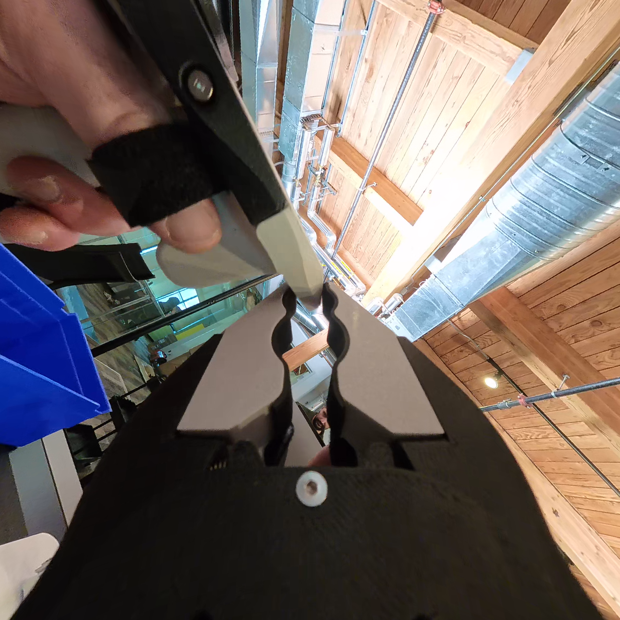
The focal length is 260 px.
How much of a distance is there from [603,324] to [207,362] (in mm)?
2868

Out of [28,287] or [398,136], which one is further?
[398,136]

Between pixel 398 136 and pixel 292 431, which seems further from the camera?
pixel 398 136

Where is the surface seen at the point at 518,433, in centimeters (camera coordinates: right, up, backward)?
(231.5, -137.5, -288.9)

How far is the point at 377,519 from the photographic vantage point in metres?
0.046

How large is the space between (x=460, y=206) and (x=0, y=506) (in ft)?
7.479

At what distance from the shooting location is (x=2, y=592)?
0.242 m

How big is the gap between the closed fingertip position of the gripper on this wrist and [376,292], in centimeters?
286.8

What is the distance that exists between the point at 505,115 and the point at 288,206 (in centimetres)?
201.0

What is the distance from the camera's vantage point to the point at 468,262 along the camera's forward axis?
1653mm

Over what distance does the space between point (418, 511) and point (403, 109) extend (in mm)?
3124

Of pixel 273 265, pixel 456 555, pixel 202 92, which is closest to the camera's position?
pixel 456 555

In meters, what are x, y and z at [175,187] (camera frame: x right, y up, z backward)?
(-0.041, 0.037, -0.079)

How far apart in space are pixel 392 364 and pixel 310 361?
170.16 inches

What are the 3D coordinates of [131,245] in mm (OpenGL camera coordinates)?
(-666, 240, -973)

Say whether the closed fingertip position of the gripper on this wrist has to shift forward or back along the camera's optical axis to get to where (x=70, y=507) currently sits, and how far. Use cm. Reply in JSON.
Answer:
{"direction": "forward", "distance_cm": 23.3}

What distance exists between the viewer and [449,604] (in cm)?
3.8

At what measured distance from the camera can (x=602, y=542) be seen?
103.08 inches

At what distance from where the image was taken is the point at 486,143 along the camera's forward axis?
1.551 meters

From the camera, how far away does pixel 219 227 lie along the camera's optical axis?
0.091 metres

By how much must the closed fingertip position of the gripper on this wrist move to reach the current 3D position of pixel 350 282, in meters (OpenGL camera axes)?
(0.504, 0.326, -3.059)

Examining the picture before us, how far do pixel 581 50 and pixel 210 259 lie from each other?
6.443 feet

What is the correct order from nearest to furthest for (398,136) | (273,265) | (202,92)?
(202,92) → (273,265) → (398,136)

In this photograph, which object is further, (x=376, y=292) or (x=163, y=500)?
(x=376, y=292)

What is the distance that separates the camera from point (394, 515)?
0.046 metres

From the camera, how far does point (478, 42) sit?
159.2cm

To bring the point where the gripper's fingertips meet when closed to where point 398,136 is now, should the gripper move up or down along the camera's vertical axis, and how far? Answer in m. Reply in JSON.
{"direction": "up", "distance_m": 1.685}
